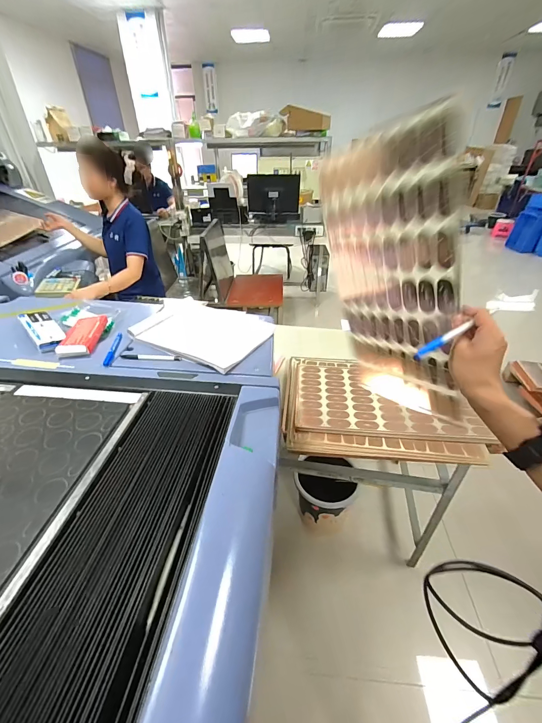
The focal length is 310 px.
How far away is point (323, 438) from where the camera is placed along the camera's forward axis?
76.6cm

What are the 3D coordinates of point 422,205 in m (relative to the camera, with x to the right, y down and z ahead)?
(0.215, -0.222, 0.444)

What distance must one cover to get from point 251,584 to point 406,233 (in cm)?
53.9

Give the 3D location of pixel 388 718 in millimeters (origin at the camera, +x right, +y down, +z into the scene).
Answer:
(347, 1054, 921)

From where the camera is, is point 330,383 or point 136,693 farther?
point 330,383

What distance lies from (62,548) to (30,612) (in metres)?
0.063

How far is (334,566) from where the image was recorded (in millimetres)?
1226

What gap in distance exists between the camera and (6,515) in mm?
421

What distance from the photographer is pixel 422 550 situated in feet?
3.746

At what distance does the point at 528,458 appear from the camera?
0.381m

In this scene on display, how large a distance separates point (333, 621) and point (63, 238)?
2534mm

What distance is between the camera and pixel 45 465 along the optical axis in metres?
0.488

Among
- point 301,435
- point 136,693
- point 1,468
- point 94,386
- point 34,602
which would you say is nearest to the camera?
point 136,693

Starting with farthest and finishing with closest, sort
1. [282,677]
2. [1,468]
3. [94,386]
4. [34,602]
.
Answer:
1. [282,677]
2. [94,386]
3. [1,468]
4. [34,602]

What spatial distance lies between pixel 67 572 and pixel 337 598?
1.133 metres

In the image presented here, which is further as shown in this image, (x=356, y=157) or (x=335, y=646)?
(x=335, y=646)

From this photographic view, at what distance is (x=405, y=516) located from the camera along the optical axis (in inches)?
49.68

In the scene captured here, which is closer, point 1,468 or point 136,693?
point 136,693

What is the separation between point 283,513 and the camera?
137.7cm

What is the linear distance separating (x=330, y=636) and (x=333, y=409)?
89.3 cm

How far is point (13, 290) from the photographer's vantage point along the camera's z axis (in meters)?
1.553

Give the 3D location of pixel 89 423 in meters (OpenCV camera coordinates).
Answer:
(-0.324, 0.111, 0.557)

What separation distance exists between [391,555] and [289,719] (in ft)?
2.047
